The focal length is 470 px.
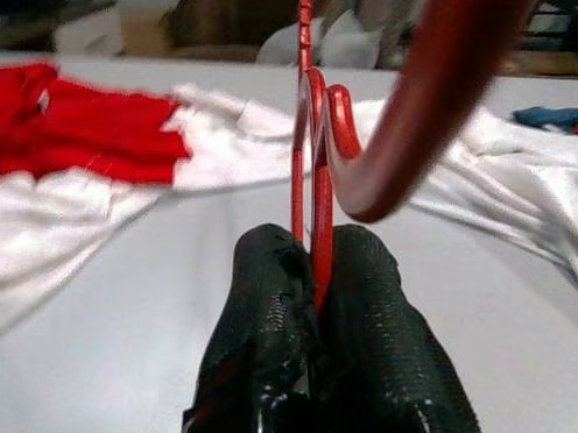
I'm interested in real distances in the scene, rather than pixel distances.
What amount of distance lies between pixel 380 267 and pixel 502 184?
13.81 inches

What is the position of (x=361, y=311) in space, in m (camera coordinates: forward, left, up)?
(0.067, -0.010, -0.013)

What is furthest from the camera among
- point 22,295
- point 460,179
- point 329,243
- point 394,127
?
point 460,179

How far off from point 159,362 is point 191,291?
0.189ft

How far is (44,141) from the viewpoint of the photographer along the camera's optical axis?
37.6cm

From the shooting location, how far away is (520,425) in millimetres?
239

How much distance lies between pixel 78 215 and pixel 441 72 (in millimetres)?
329

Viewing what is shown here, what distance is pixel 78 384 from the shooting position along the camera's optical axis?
0.25 m

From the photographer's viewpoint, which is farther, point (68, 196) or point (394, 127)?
point (68, 196)

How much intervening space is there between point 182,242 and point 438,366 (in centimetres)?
30.6

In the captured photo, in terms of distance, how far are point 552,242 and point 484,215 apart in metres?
0.05

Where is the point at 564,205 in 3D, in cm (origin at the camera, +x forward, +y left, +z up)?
(34.2, -19.7, 0.8)

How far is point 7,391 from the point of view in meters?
0.24

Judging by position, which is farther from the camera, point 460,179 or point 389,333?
point 460,179

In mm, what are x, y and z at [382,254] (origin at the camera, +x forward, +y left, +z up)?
(80, -16, -6)

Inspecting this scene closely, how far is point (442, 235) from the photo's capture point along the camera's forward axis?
368 millimetres

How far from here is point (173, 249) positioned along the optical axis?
1.127 feet

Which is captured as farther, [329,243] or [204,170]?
[204,170]

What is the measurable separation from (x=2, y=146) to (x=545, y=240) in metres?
0.42

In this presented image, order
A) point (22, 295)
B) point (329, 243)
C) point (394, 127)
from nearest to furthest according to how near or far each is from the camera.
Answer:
point (394, 127)
point (329, 243)
point (22, 295)

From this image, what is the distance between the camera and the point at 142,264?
328 millimetres

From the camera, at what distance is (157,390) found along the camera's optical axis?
0.806 ft

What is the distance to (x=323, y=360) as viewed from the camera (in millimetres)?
66
